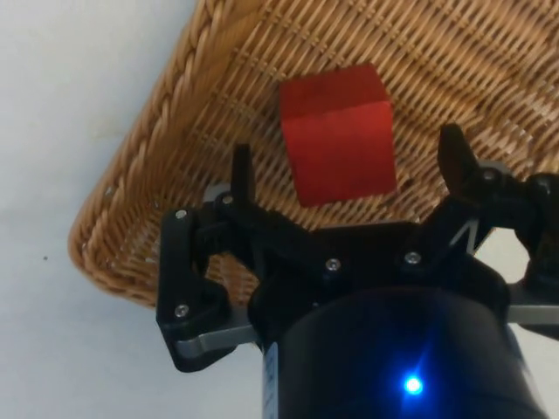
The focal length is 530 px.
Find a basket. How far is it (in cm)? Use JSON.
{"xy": [148, 157], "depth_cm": 25.5}
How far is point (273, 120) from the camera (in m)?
0.293
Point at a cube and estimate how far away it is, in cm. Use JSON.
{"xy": [336, 133], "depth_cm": 23.8}
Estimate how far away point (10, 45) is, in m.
0.279
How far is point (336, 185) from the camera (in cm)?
25.5
